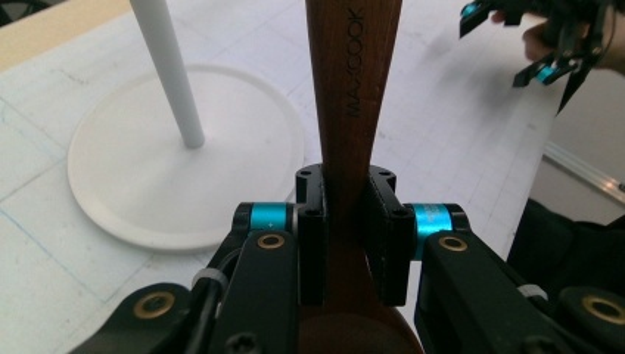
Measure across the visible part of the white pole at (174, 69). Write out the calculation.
Physical span ≈ 1.7 cm
Edge pixels: (159, 75), (183, 67)
Span in pixels = sqrt((183 - 159)^2 + (75 - 67)^2) = 25 px
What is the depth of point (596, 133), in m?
1.340
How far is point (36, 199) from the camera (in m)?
0.258
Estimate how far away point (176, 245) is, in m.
0.246
